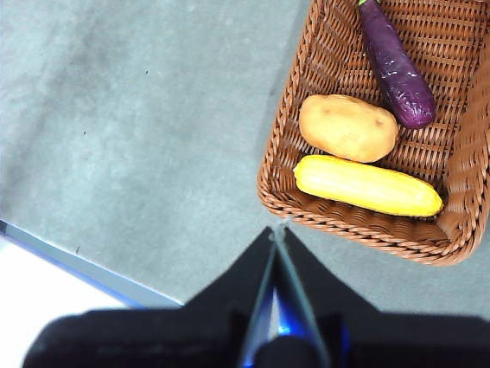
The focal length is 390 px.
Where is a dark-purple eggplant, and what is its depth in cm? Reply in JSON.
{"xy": [396, 60], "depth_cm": 35.7}
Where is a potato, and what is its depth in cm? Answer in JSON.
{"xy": [349, 127], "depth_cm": 34.0}
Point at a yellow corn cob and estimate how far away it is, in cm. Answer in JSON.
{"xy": [369, 187], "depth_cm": 34.0}
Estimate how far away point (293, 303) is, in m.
0.10
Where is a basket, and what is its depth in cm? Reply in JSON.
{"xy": [483, 169], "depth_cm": 29.6}
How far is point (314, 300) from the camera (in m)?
0.08
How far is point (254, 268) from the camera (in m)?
0.10
